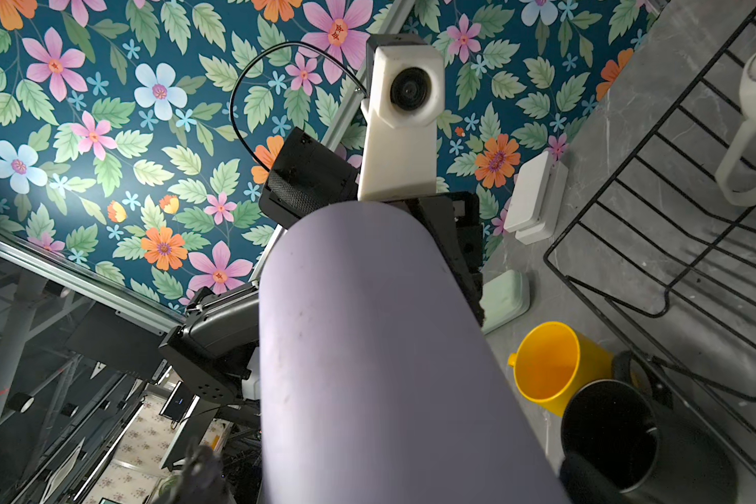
> Panning which way, right or left, would bring the matte black mug located at column 664, row 463 through the centre of the view before it exits?
a. left
b. right
b
> Of the statements the matte black mug located at column 664, row 463 is nearer or the glossy yellow ceramic mug located at column 558, row 360 is nearer, regarding closeness to the lens, which one is an error?
a. the matte black mug is nearer
b. the glossy yellow ceramic mug is nearer
b
